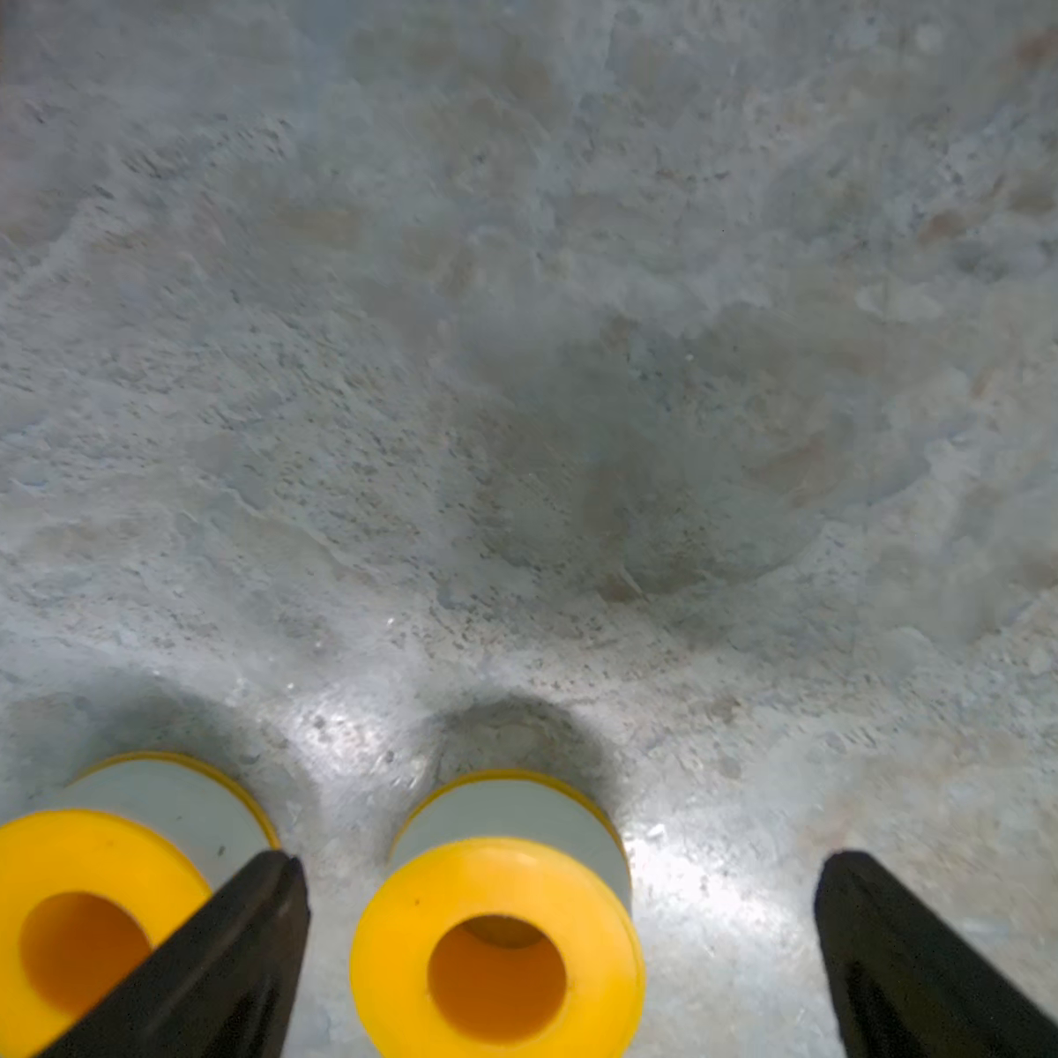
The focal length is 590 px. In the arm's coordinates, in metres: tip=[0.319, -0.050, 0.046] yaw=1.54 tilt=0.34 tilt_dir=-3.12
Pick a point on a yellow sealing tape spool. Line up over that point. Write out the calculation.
Yellow sealing tape spool: pixel (497, 949)
Going straight down, the gripper lands at: (565, 736)
Offset right in the image ~ -0.016 m
Offset up in the image ~ -0.043 m
Image right, in the arm's axes = (cos(yaw), sin(yaw)) = (cos(1.54), sin(1.54)) = (0.031, 1.000)
Image up, in the arm's axes = (-sin(yaw), cos(yaw)) = (-1.000, 0.031)
Move = offset right * image right + offset up * image up = -0.016 * (0.031, 1.000) + (-0.043) * (-1.000, 0.031) = (0.043, -0.017) m
Goal = tip + move = (0.319, -0.050) + (0.043, -0.017) = (0.362, -0.067) m
Length of the move = sqrt(0.043**2 + (-0.017)**2) = 0.046 m
Already lined up (within 0.02 m)? 0.046 >= 0.02, so no
